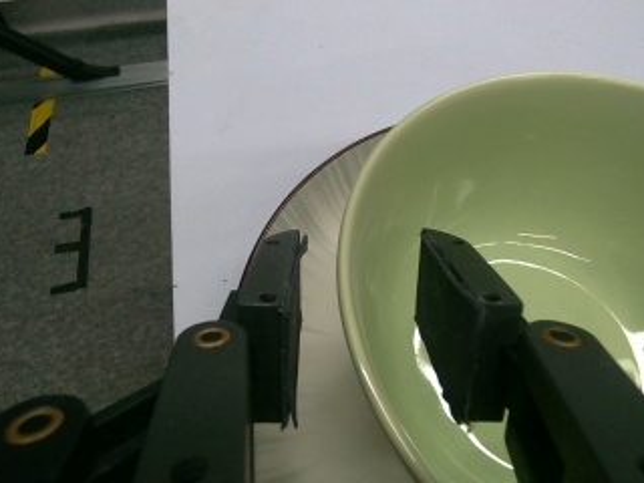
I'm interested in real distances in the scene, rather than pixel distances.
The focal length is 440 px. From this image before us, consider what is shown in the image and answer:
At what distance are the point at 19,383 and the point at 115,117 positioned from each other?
0.599 metres

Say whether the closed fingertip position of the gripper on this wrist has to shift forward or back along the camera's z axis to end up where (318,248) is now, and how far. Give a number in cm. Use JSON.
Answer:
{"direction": "forward", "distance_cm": 4.1}

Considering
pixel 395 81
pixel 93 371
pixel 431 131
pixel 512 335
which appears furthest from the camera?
pixel 93 371

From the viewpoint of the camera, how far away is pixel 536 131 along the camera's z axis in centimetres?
12.8

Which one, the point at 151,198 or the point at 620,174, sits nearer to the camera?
the point at 620,174

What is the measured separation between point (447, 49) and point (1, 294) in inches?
34.11

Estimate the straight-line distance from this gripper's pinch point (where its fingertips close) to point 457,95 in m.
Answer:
0.052

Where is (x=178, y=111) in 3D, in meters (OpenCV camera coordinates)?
(-0.069, -0.062, 0.207)

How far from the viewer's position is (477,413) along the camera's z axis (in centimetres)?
7.5

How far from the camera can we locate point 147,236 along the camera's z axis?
83.2 centimetres

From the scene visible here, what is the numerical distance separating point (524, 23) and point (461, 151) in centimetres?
17.0

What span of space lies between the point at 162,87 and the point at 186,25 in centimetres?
89.7

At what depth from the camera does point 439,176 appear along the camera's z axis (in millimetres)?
128

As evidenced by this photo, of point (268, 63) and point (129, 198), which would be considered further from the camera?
point (129, 198)

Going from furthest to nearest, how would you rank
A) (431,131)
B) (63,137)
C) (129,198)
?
(63,137), (129,198), (431,131)

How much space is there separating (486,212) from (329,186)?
0.053 meters

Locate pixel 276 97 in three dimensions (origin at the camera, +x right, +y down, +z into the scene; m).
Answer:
(-0.022, -0.070, 0.212)

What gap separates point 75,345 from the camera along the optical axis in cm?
72.7

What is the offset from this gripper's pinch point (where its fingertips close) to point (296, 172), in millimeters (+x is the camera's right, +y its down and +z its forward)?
(-20, -36, 75)

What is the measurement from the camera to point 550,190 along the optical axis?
0.461ft

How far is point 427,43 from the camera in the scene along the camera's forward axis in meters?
0.236

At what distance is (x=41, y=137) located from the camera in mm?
963

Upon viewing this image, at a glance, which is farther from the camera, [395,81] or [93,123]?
[93,123]

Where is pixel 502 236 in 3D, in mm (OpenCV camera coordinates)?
(61, -2, 150)

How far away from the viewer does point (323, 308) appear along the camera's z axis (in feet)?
0.490

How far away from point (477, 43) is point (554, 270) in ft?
0.477

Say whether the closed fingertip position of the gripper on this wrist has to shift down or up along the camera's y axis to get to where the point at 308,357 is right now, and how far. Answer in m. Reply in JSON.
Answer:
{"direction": "down", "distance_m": 0.031}
